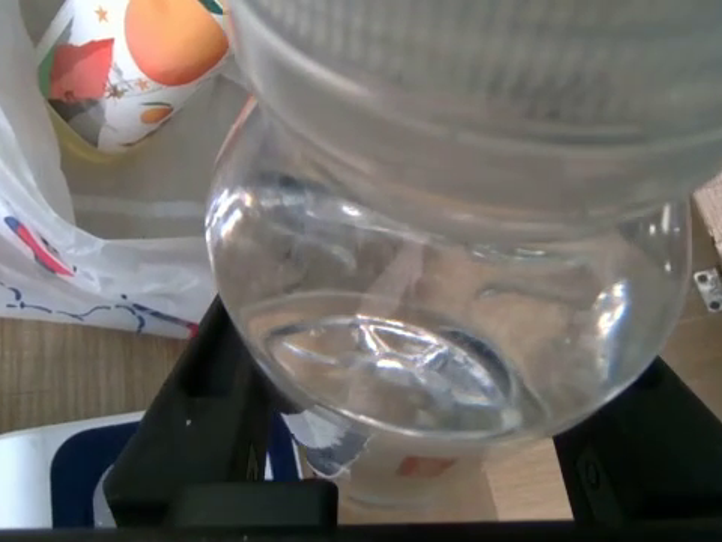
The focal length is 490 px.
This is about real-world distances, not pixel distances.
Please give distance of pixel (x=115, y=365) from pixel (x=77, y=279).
about 5.6 cm
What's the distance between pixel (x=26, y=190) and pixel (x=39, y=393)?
about 8.6 cm
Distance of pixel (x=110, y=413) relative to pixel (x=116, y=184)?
about 11.8 cm
